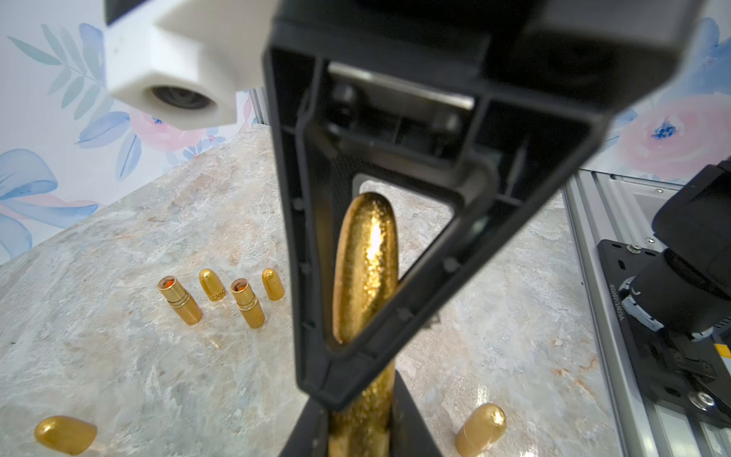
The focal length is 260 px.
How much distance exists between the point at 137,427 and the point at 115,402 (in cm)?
3.6

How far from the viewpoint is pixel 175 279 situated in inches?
9.91

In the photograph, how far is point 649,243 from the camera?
363 millimetres

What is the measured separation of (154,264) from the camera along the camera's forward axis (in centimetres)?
34.3

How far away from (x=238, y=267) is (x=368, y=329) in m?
0.327

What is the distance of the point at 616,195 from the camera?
1.447 ft

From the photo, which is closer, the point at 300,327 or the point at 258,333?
the point at 300,327

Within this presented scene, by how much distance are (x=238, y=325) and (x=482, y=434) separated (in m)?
0.246

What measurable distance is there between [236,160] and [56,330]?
0.364 metres

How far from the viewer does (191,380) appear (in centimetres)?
24.1

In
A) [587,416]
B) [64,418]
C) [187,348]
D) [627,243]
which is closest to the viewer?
[64,418]

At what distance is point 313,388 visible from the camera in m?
0.067

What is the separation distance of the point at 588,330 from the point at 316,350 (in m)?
0.336

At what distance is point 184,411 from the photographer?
223mm

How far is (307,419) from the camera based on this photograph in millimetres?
68

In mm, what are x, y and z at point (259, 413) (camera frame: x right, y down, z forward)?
(-93, 152, 222)

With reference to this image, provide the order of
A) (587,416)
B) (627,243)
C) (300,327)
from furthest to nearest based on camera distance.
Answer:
(627,243) > (587,416) > (300,327)

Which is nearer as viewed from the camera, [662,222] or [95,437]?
[95,437]

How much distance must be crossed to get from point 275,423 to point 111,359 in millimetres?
187

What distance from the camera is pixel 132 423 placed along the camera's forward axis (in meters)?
0.216

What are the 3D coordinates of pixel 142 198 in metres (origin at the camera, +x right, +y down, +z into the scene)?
(-0.394, -0.050, 0.447)

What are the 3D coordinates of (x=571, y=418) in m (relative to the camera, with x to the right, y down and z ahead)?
(0.176, 0.152, 0.221)
